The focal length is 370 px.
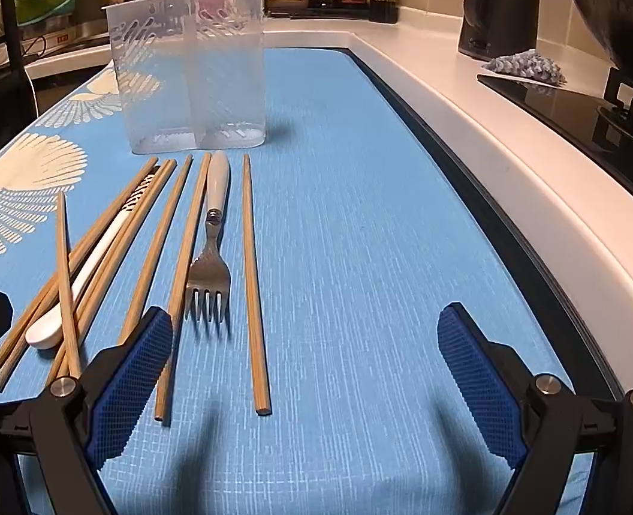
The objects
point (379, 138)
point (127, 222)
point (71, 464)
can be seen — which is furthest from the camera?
point (379, 138)

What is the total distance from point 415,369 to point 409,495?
63mm

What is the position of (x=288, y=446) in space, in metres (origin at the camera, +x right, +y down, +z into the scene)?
(-0.011, 0.079, 0.138)

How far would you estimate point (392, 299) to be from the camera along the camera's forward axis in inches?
7.93

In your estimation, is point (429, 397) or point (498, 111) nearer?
point (429, 397)

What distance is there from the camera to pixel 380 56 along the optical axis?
19.54 inches

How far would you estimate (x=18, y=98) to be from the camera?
625mm

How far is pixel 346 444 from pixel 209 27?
0.32 m

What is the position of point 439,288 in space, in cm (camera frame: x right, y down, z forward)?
(7.2, 1.9, 20.8)

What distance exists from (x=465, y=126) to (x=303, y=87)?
0.29 metres

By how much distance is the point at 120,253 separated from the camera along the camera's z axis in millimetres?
213

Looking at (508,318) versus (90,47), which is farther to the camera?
(90,47)

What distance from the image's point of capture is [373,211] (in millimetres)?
264

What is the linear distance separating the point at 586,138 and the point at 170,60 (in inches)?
15.71

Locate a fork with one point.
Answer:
(208,271)

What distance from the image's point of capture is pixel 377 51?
0.51m

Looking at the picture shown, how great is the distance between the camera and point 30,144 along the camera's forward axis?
338 millimetres

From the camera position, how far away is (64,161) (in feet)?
1.04
